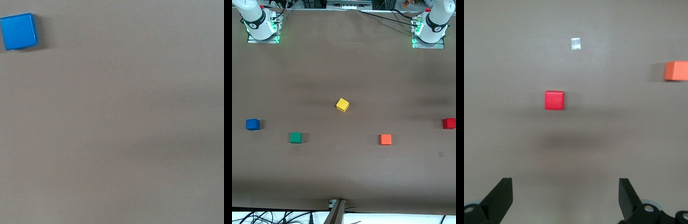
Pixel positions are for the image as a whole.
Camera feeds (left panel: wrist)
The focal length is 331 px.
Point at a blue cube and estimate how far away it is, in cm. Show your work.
Pixel: (18, 31)
Edges: (1, 35), (37, 29)
Size in the image = √((37 - 1)² + (35 - 29)²) = 36 px
Physical size ≈ 5.7 cm
Depth = focal length · physical size / size in the image = 331 · 5.7 / 36 = 52.4 cm
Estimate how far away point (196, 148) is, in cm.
63.4
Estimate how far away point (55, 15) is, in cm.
55.2
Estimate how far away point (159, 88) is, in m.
0.595
